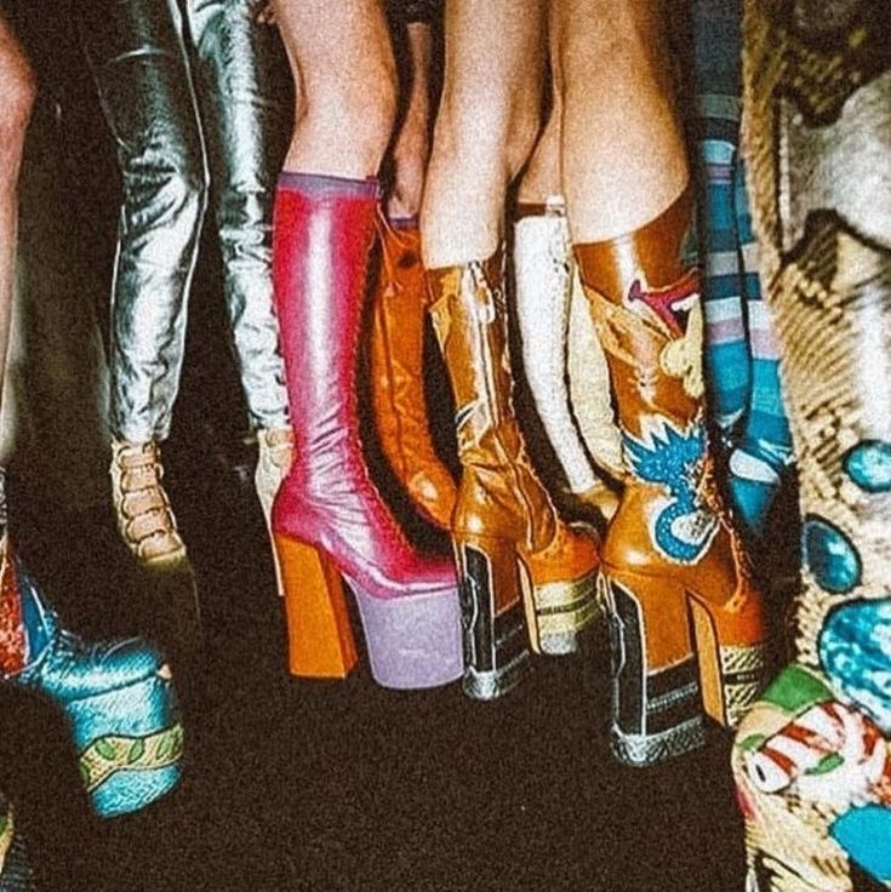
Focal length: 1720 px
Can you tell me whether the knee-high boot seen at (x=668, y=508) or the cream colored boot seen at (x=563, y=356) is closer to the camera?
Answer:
the knee-high boot
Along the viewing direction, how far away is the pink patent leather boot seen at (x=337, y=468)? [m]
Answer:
~1.86 meters
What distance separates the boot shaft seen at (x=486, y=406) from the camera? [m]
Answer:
~1.80 meters
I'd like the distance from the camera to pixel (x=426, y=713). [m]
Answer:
~1.82 meters
